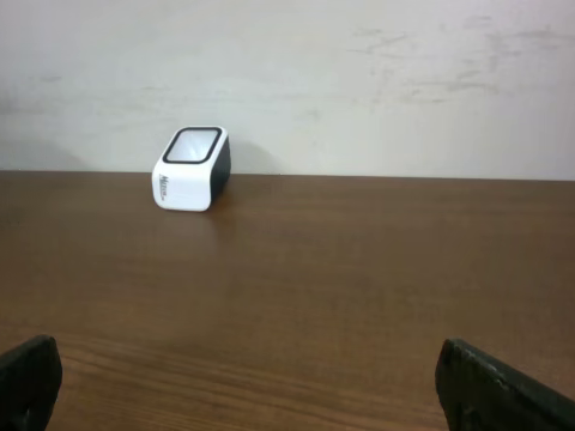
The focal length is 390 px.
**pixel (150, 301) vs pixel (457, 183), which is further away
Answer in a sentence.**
Pixel (457, 183) is further away.

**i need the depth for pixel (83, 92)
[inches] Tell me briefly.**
Maybe 25.2 in.

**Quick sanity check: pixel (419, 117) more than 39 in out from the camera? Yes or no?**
no

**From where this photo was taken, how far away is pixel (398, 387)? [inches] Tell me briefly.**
11.4 in or so.

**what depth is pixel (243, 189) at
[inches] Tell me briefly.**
Around 23.8 in.

